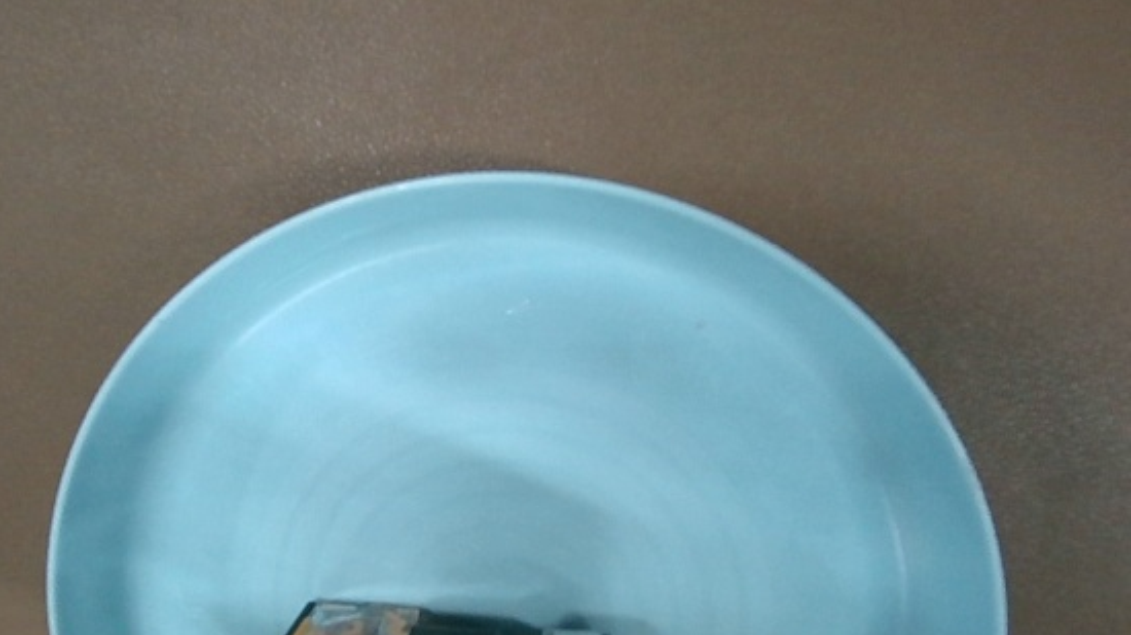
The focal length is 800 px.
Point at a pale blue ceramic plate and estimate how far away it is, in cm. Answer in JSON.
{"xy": [543, 399], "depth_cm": 15.5}
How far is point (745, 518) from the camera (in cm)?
15.6
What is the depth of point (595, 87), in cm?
14.6
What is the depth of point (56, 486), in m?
0.179
